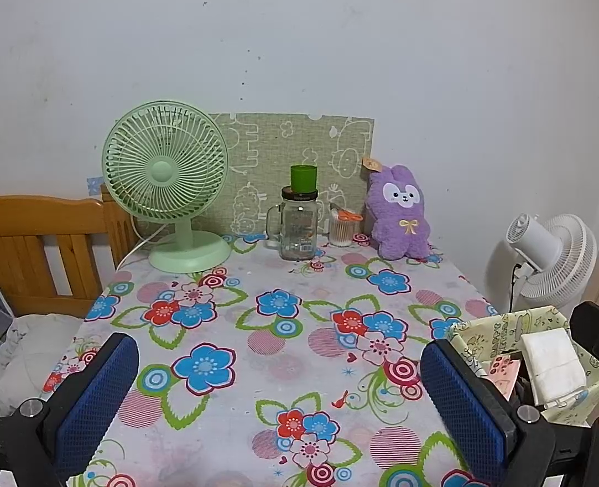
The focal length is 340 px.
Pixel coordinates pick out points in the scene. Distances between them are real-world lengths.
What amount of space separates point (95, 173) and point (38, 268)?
0.34m

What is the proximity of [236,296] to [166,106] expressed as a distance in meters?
0.34

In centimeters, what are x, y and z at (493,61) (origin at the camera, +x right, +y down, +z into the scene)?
(52.5, -47.7, 70.6)

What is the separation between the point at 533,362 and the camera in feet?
0.96

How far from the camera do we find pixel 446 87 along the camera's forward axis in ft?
2.39

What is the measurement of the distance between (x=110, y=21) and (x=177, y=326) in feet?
2.22

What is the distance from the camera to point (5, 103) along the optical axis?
1.892 ft

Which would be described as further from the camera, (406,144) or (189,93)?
(406,144)

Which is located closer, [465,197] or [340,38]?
[340,38]

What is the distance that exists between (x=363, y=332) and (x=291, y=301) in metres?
0.14

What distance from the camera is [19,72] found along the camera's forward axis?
55.4 cm

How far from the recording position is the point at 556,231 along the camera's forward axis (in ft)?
2.53

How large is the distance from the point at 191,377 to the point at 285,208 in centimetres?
38.0

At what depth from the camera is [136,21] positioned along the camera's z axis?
0.57 metres

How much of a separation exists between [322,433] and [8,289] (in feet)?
3.27

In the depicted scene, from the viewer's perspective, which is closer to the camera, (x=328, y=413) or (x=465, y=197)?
(x=328, y=413)

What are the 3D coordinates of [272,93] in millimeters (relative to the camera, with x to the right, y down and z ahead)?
(-56, -329, 696)

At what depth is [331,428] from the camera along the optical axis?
33.8cm

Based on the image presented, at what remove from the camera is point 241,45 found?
64.1 centimetres

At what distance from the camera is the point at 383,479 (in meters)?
0.28

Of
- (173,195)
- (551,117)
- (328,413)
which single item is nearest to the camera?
(328,413)

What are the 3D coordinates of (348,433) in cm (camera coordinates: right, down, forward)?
(5.7, 20.8, 33.1)

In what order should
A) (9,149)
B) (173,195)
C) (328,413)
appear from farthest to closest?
1. (9,149)
2. (173,195)
3. (328,413)
